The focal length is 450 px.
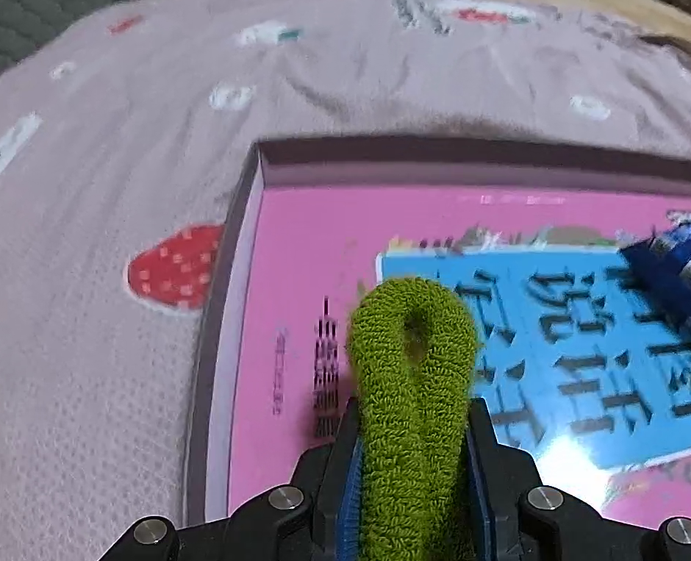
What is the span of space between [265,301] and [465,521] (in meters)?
0.126

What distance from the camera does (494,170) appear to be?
0.237 metres

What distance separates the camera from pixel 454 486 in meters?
0.094

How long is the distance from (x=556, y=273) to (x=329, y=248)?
0.108 meters

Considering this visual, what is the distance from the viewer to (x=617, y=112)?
30.0 centimetres

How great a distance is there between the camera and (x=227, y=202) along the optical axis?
235 mm

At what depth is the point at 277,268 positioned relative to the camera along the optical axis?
0.204m

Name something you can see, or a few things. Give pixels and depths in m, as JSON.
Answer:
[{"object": "pink tray", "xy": [237, 261], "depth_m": 0.188}]

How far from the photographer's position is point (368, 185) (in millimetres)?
239

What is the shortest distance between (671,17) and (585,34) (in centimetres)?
71.2

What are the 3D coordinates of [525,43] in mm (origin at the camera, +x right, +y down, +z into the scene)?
(174, -246, 393)

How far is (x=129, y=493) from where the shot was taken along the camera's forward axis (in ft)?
0.441

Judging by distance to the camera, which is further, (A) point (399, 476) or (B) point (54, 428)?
(B) point (54, 428)

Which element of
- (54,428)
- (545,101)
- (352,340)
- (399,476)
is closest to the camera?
(399,476)

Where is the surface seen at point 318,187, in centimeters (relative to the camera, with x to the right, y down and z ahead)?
(-1.5, -5.0, 23.9)

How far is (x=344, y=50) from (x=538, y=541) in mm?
389

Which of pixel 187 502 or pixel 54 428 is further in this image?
pixel 54 428

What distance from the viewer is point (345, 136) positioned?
0.228 m
